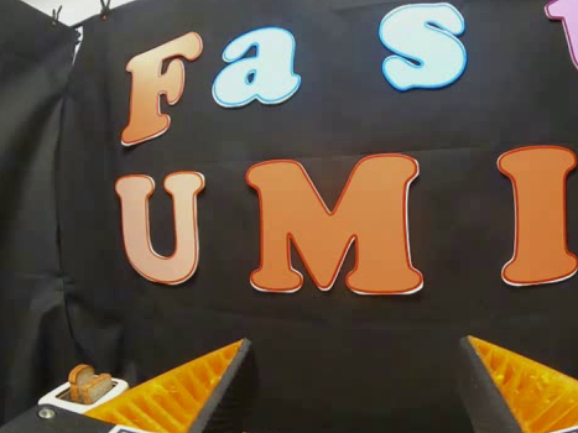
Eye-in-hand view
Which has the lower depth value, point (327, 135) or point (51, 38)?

point (327, 135)

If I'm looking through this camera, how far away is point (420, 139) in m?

0.730 metres

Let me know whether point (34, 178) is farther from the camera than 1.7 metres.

no

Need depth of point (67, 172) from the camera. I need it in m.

1.108 metres

